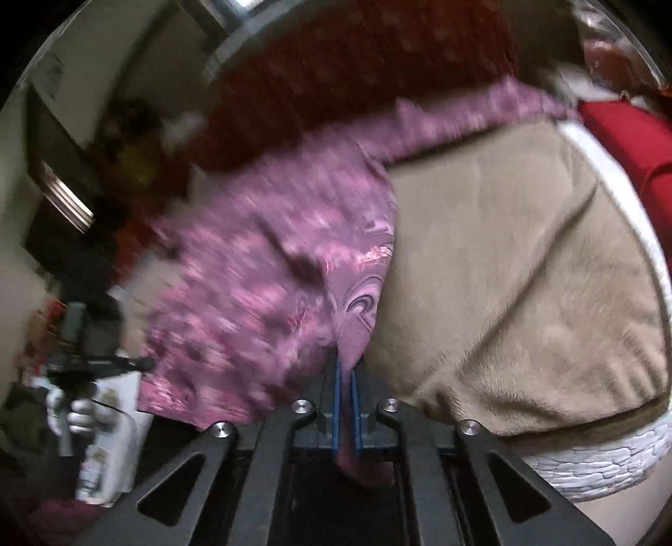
please estimate depth for the surface at (279,435)
(Unit: centimeters) Just the number. 6.5
Camera distance of the tan blanket at (525,273)? (Unit: centimeters) Just the number. 15.2
If I'm looking through this camera, how far away is the surface at (496,401)? (Unit: centimeters) Just the number. 12.9
